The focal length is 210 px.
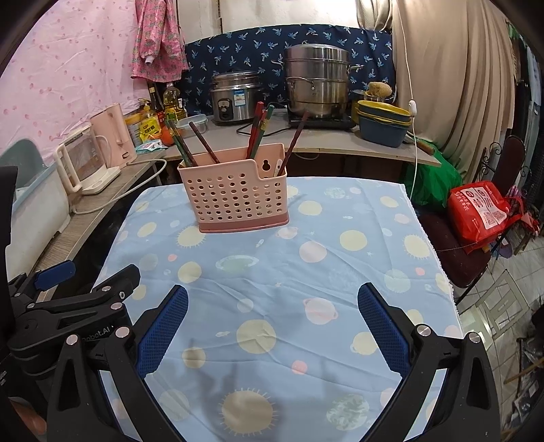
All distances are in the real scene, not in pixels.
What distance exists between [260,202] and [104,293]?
0.307 metres

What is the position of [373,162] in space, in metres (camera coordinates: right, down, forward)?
(0.405, -0.269, 0.761)

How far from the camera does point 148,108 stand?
2.427 feet

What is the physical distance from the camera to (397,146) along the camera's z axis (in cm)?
66.0

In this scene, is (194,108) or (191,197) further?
(194,108)

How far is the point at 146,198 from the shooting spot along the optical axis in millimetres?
538

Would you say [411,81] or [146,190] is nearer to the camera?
[146,190]

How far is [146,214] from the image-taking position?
1.577 ft

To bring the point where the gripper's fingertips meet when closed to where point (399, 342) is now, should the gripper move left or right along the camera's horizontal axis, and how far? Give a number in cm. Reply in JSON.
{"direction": "right", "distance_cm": 4.6}

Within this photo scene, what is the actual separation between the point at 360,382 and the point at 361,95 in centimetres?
104.5

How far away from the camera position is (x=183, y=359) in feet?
0.747

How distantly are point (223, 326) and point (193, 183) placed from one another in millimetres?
237

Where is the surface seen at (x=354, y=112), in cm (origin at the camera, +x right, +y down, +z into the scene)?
(38.7, -55.7, 84.6)

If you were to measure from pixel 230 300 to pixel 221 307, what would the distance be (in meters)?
0.018

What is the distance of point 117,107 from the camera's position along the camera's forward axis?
18.14 inches

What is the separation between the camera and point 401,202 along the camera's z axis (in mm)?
449

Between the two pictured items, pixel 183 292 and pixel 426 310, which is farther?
pixel 426 310

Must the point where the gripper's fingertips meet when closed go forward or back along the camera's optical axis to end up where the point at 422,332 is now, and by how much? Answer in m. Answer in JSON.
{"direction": "back", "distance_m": 0.072}

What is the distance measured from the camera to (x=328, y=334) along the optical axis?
24.8 cm

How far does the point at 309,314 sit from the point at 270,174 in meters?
0.263

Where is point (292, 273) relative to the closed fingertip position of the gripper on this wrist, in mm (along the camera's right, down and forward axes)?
(29, 34, 196)

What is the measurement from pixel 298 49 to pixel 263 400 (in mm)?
972

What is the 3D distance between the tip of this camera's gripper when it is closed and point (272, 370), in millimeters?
164

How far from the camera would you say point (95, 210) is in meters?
0.409

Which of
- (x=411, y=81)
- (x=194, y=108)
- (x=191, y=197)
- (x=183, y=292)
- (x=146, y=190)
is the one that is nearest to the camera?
(x=183, y=292)

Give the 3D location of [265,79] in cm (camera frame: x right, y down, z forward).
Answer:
(-4.5, -83.0, 95.8)

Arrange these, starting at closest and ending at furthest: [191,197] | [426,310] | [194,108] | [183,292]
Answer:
[183,292], [426,310], [191,197], [194,108]
